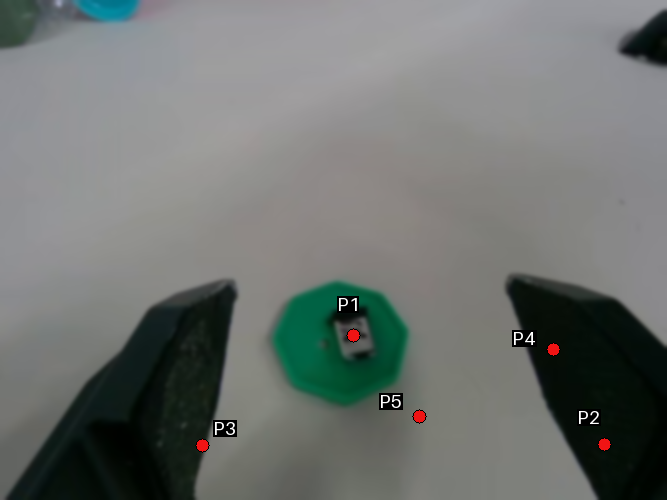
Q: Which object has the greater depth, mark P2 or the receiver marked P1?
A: From the camera's viewpoint, the farther of mark P2 and the receiver marked P1 is the receiver marked P1.
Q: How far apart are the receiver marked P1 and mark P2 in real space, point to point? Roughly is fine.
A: The direct distance between the receiver marked P1 and mark P2 works out to 10 centimeters.
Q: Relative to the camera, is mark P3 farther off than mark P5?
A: no
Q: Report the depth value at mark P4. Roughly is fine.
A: The z-distance from the camera to mark P4 is 8 centimeters.
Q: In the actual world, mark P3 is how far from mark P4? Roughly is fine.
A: Mark P3 and mark P4 are 7 centimeters apart.
